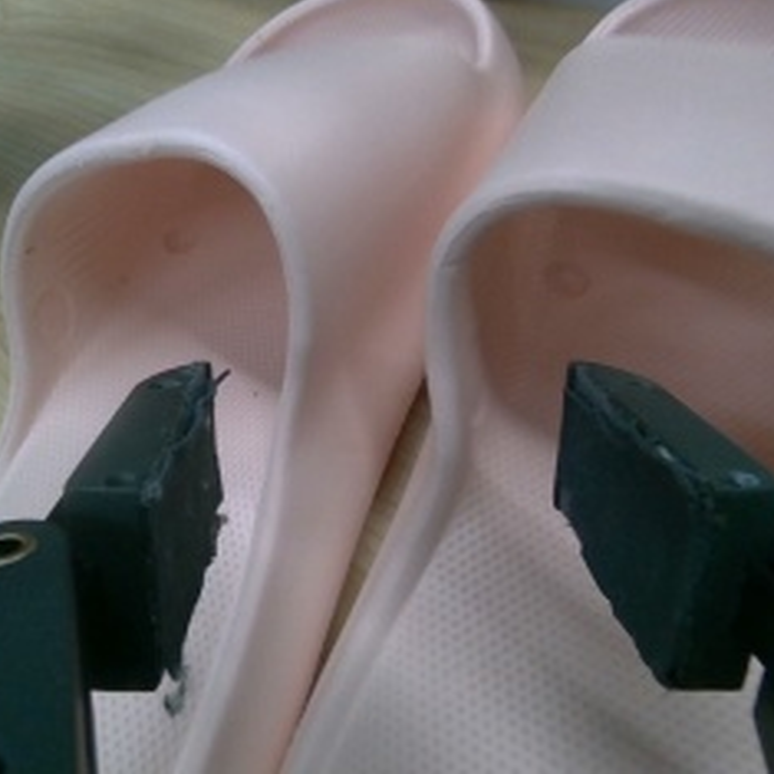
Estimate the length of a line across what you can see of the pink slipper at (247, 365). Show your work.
Actual span ≈ 10.0 cm
Edge pixels: (5, 277), (398, 421)
Span in pixels = √((398 − 5)² + (421 − 277)²) = 419 px
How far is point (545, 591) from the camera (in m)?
0.150
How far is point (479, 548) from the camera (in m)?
0.159
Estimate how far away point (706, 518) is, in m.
0.069
